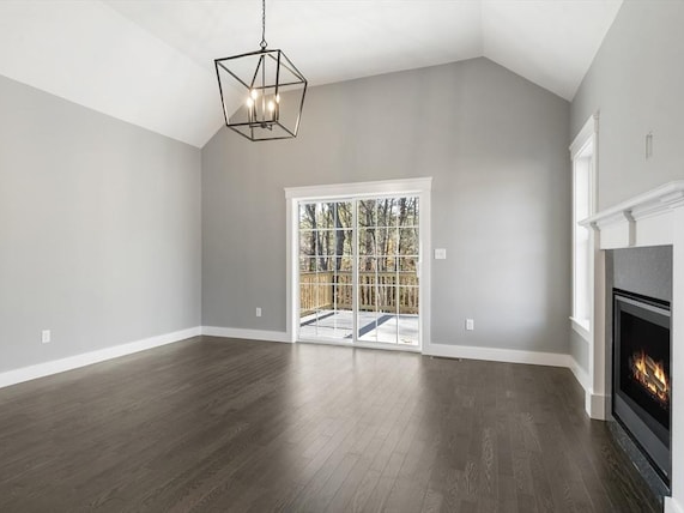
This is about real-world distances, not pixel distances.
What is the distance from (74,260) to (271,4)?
11.4 feet

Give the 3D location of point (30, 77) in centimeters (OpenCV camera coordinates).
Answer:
(-309, -178, 400)

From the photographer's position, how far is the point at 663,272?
2.03 m

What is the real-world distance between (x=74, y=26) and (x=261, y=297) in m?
3.79

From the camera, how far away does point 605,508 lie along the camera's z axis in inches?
78.2

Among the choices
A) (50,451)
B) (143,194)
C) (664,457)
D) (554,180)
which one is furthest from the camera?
(143,194)

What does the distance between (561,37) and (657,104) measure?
5.53 feet

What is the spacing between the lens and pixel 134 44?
14.4 feet

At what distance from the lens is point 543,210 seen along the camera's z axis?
4.61 metres

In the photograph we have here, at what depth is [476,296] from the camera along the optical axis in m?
4.89

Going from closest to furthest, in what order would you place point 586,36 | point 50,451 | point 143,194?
1. point 50,451
2. point 586,36
3. point 143,194

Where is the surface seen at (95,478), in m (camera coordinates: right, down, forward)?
(-1.39, 1.25, 2.26)

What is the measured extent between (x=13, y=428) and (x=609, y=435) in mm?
4243

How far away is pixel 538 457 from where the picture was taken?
249 cm

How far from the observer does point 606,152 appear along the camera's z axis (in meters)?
3.10

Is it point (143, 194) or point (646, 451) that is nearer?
point (646, 451)

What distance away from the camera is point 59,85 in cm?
425

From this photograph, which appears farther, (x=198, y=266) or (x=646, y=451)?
(x=198, y=266)

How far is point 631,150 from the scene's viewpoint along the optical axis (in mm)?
2571

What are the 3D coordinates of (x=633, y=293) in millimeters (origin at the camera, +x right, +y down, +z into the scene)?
(1828, 230, 2524)

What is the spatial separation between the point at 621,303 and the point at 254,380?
321 centimetres

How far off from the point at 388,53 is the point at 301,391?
12.9ft

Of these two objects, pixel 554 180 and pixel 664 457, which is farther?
pixel 554 180
